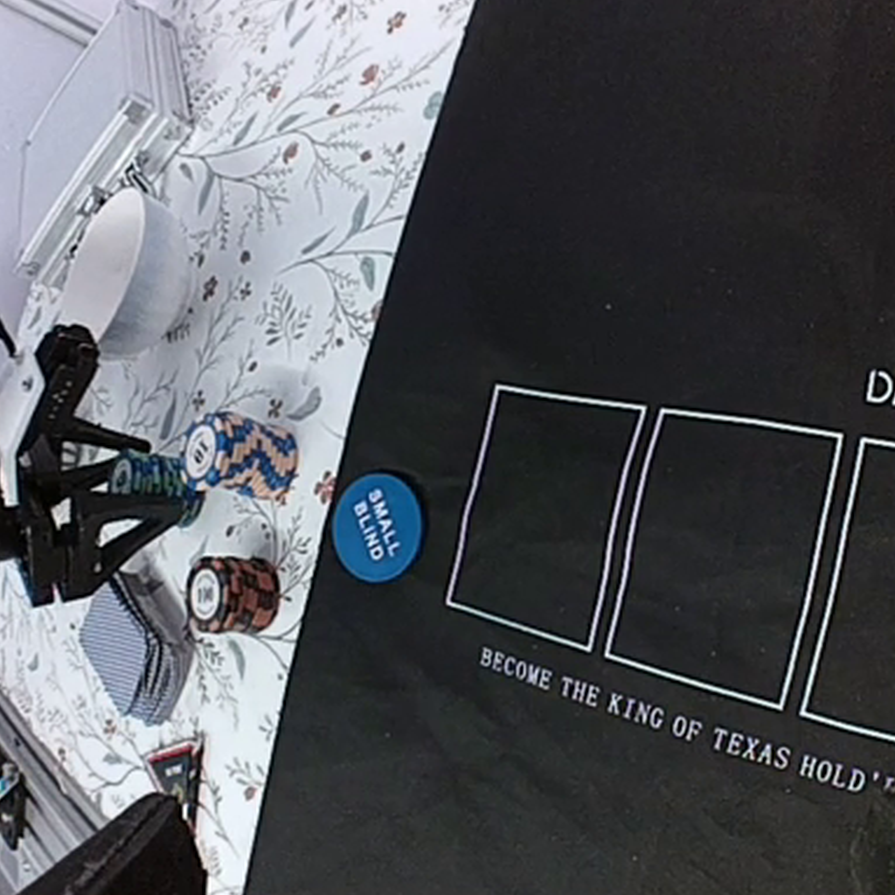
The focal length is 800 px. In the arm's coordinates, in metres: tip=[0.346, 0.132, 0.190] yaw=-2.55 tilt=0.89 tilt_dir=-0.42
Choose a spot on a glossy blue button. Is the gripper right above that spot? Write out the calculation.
Glossy blue button: at (377, 522)
Going straight down, the gripper lands at: (829, 713)
Error right in the picture ≈ -0.189 m
Error up in the picture ≈ 0.086 m
Picture right, in the arm's axes = (cos(yaw), sin(yaw)) = (cos(-2.55), sin(-2.55)) = (-0.830, -0.558)
Picture up, in the arm's axes = (-sin(yaw), cos(yaw)) = (0.558, -0.830)
Move = error right × picture right + error up × picture up = -0.189 × (-0.830, -0.558) + 0.086 × (0.558, -0.830) = (0.205, 0.034) m
Target = tip + move = (0.346, 0.132) + (0.205, 0.034) = (0.551, 0.166) m
Length of the move = √(0.205² + 0.034²) = 0.208 m
Lined up (within 0.02 m)? 0.208 ≥ 0.02, so no
